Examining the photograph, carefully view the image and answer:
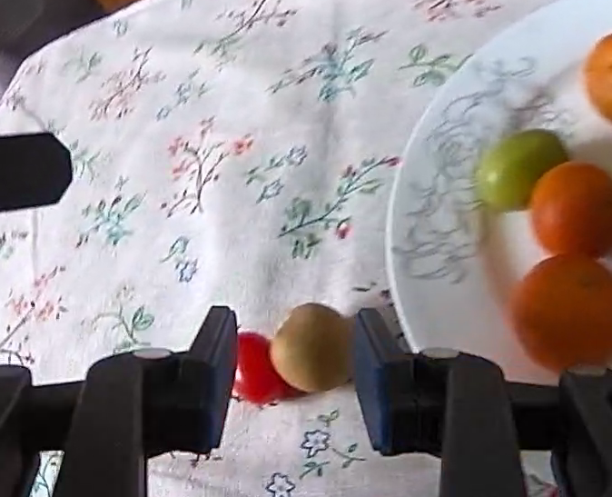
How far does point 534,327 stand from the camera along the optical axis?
17.3cm

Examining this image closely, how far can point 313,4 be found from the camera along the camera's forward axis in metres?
0.34

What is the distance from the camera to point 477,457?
7.3cm

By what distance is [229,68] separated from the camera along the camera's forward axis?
0.34 m

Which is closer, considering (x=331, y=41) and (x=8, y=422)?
(x=8, y=422)

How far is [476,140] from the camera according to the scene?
0.23 meters

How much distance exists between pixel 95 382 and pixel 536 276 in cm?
12.8

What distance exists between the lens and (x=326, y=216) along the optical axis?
0.861 feet

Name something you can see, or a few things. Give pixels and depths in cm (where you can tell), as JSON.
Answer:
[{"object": "tomato", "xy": [253, 365]}, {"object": "plate", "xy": [463, 296], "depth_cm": 20.3}, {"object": "kiwi", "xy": [312, 347], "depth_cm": 20.5}]

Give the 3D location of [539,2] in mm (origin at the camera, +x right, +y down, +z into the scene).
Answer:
(105, -106, 273)

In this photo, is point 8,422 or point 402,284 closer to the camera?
point 8,422

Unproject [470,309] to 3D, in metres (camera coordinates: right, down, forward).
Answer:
(0.049, 0.019, 0.200)

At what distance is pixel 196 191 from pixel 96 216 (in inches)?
2.37

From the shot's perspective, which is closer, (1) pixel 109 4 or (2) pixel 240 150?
(2) pixel 240 150

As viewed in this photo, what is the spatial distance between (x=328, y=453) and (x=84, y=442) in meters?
0.14

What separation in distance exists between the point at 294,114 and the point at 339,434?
0.15 m

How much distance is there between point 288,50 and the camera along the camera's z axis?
1.086 ft

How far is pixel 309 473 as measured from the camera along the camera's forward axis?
0.20 m
